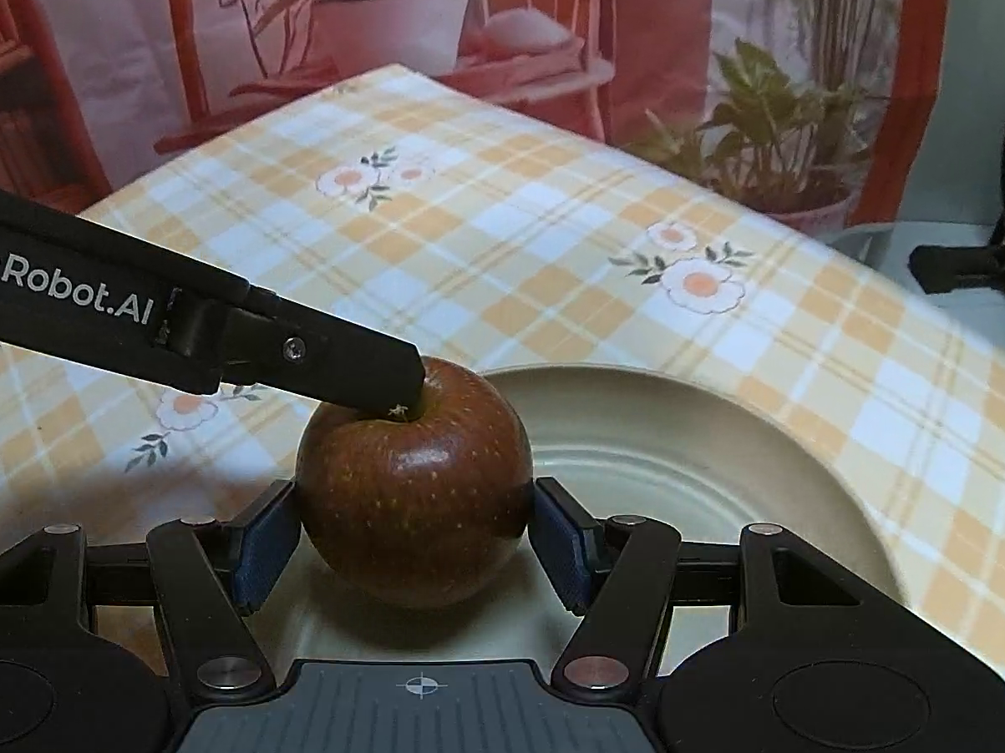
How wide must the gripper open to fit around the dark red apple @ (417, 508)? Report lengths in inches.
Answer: 2.1 inches
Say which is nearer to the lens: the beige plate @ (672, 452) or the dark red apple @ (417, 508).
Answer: The dark red apple
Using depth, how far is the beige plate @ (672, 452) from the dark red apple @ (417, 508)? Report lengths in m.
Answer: 0.104 meters
